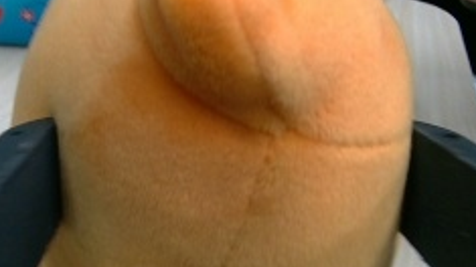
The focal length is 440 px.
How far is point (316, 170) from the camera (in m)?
0.07
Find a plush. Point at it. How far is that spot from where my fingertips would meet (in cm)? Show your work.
Where the fingertips would meet: pixel (223, 142), depth ≈ 11.4 cm
Plush: pixel (213, 75), depth ≈ 7.1 cm
Forward = object depth − fingertip depth = 7.1 − 11.4 = -4.3 cm
Right of the fingertips ≈ -0.5 cm
Down from the fingertips ≈ -1.4 cm
Straight-line distance = √(forward² + right² + down²) = √((-4.3)² + (-0.5)² + (-1.4)²) = 4.5 cm
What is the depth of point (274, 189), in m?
0.07
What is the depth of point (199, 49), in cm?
7.0
